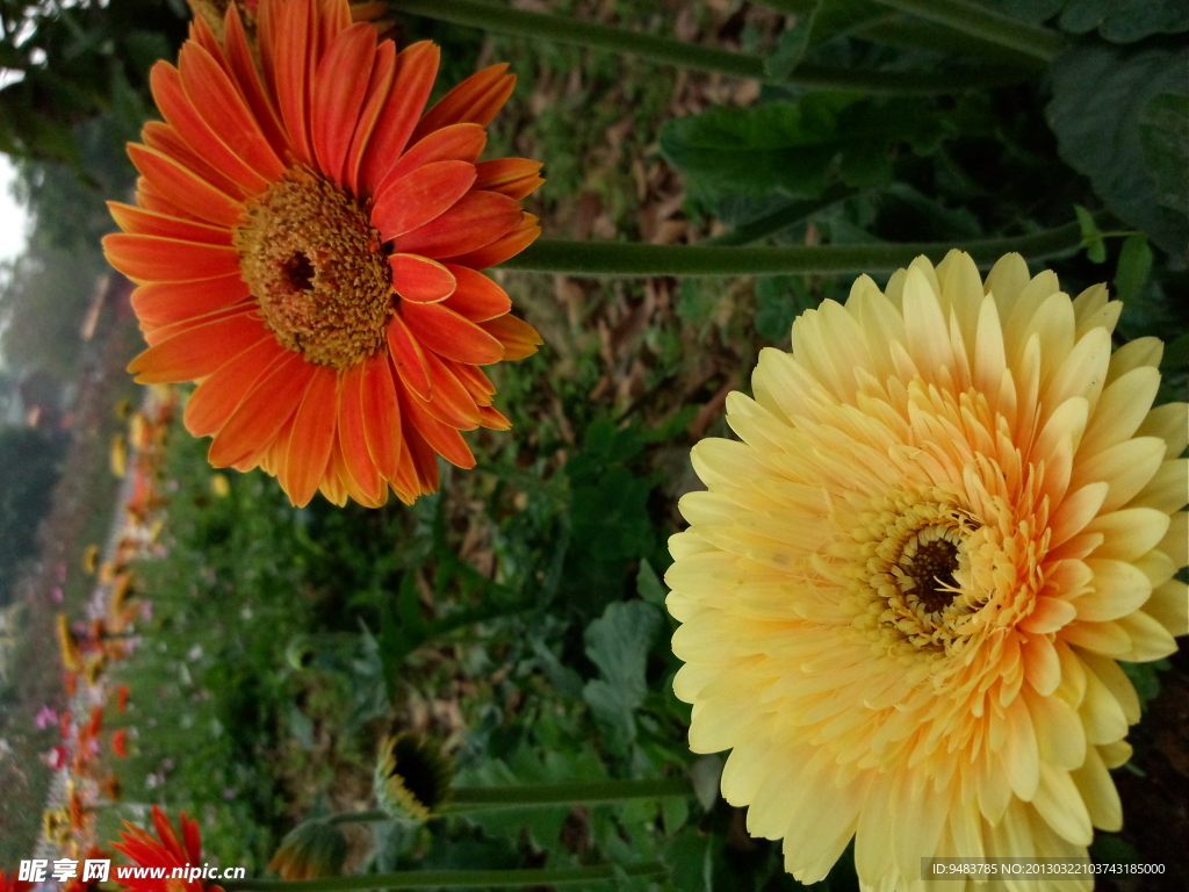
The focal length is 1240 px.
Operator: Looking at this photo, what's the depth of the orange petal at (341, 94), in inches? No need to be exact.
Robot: 9 inches
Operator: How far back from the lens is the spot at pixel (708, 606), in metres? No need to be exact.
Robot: 0.21 metres
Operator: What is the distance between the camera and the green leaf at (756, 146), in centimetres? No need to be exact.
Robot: 29 centimetres
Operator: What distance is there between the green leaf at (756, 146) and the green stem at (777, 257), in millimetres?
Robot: 67 millimetres
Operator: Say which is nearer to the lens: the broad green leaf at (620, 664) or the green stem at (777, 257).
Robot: the green stem
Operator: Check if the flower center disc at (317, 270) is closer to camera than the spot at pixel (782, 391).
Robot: no
